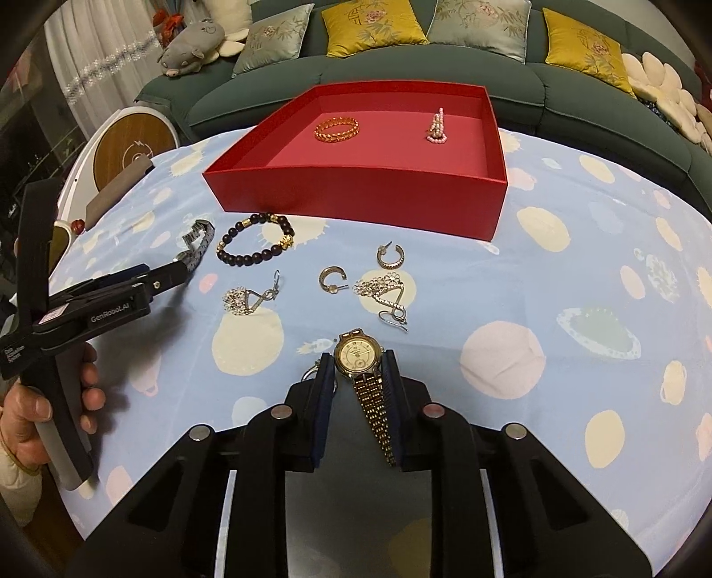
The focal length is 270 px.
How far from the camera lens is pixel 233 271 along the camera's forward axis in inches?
7.71

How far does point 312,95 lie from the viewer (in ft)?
1.037

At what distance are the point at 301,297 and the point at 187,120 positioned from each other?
134.0cm

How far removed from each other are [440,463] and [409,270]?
0.417 feet

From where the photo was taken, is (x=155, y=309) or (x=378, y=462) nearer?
(x=378, y=462)

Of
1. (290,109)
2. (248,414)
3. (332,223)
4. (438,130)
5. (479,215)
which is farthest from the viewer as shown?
(290,109)

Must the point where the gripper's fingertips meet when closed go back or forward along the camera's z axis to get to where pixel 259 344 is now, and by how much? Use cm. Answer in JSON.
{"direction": "forward", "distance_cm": 2.7}

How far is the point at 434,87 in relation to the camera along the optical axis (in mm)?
270

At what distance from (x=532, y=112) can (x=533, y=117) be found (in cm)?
1.9

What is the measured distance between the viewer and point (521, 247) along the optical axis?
0.163m

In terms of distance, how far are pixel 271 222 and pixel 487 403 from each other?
8.06 inches

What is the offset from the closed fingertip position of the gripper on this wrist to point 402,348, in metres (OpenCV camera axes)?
(0.023, -0.005, 0.011)

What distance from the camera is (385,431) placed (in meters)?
0.114

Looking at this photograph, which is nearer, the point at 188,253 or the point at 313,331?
the point at 313,331

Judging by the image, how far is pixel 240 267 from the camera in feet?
0.645

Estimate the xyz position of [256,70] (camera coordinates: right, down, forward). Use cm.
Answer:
(-44.9, -97.6, 87.7)

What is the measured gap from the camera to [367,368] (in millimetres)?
123

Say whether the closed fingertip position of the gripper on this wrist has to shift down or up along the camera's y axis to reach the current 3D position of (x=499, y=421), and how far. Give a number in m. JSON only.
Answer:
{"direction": "down", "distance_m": 0.028}

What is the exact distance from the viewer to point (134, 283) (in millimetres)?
130

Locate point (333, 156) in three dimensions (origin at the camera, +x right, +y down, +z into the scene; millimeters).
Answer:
(-24, -140, 266)

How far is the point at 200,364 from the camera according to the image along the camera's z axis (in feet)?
0.506

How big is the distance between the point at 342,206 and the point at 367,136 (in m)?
0.153

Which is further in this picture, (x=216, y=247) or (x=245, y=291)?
(x=216, y=247)

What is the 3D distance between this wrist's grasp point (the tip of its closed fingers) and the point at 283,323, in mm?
58

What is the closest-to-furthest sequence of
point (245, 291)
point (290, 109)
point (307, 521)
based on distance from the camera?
point (307, 521) → point (245, 291) → point (290, 109)

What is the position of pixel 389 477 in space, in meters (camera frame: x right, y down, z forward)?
(0.015, 0.087, 0.104)

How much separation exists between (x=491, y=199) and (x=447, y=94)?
239 millimetres
